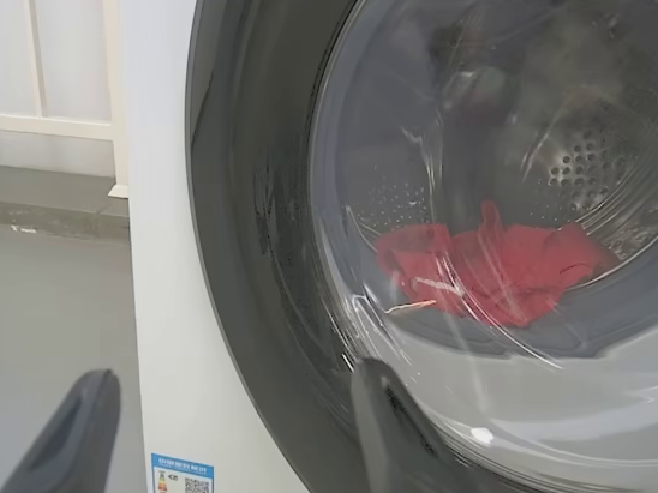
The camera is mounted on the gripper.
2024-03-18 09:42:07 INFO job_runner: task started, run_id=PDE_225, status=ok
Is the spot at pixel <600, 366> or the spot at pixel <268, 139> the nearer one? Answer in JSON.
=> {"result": "spot at pixel <268, 139>"}
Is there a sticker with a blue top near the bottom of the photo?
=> Yes, there is a sticker with a blue top near the bottom.
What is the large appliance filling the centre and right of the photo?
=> A front-loading washing machine
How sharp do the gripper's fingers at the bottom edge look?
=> Blurry and out of focus
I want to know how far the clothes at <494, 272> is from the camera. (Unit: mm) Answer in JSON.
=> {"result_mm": 467}
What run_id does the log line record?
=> PDE_225
